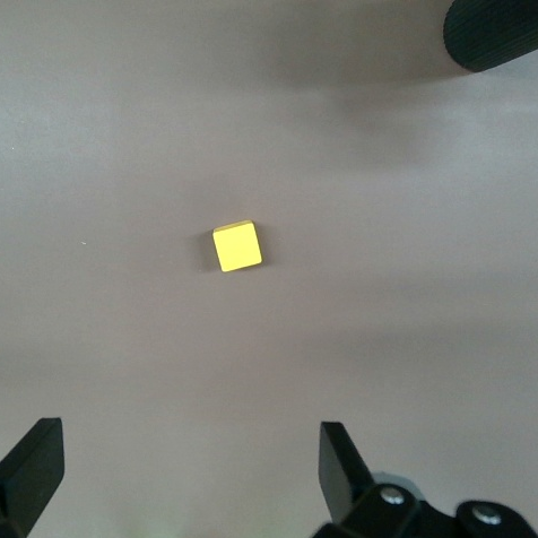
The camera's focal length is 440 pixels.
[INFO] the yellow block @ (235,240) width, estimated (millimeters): 48
